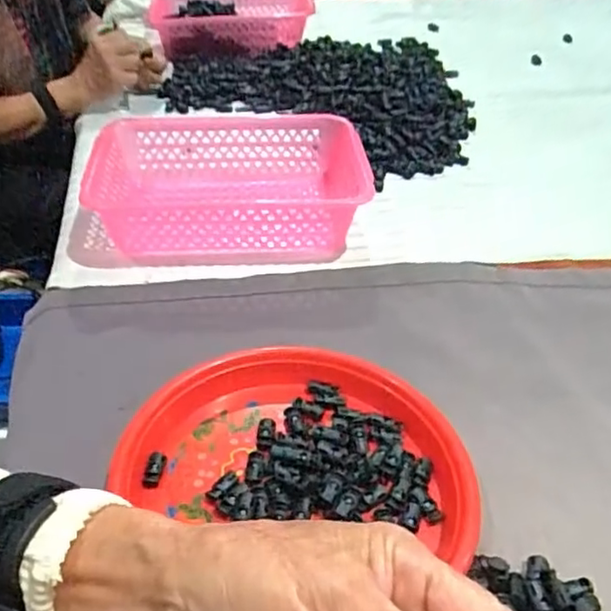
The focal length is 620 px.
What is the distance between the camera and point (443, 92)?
3.289 ft

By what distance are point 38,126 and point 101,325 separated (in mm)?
478

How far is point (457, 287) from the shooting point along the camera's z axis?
65.4 cm

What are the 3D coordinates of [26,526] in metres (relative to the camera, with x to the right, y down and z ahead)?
(-0.103, 0.081, 0.215)

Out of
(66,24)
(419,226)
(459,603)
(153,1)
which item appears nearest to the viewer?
(459,603)

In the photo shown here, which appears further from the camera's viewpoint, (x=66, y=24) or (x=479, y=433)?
(x=66, y=24)

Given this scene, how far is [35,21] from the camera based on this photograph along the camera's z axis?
1.000 m

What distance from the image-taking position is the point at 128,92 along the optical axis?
1058 mm

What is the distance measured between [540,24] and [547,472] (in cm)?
110.7

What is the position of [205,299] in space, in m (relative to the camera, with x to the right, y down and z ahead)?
(-0.103, -0.005, 0.633)

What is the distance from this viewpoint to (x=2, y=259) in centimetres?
105.4

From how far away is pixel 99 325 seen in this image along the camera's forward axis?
591 mm

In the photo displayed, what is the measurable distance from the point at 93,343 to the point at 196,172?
322mm

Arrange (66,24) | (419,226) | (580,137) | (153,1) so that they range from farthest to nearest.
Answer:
(153,1)
(66,24)
(580,137)
(419,226)

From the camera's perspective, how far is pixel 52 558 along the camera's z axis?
0.668 ft

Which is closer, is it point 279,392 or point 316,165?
point 279,392

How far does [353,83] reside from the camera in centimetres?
100.0

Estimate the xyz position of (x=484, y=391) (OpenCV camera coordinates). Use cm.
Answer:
(15.6, 7.6, 54.9)

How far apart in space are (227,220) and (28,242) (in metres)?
0.537

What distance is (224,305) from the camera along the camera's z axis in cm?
63.0

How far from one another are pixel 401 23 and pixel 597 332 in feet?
3.242

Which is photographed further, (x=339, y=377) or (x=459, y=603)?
(x=339, y=377)

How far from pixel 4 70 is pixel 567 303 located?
859 millimetres
